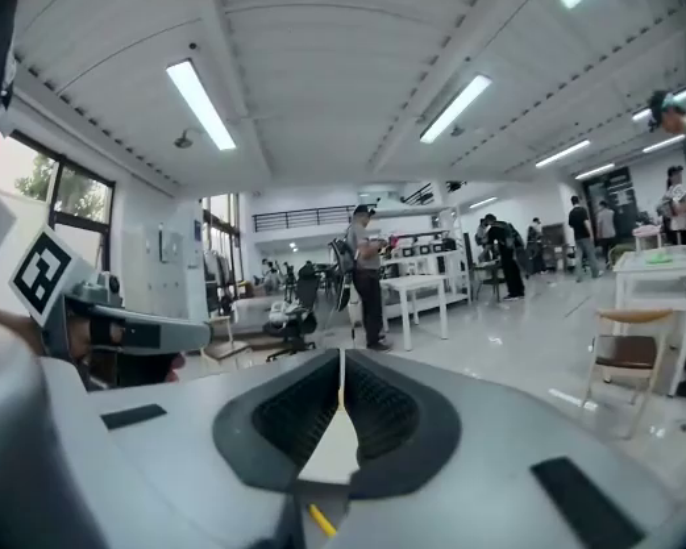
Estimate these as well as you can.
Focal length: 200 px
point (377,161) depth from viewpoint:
320cm
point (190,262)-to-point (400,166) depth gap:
62cm
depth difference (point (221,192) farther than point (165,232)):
89cm
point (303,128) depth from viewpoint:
224cm
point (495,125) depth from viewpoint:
220cm
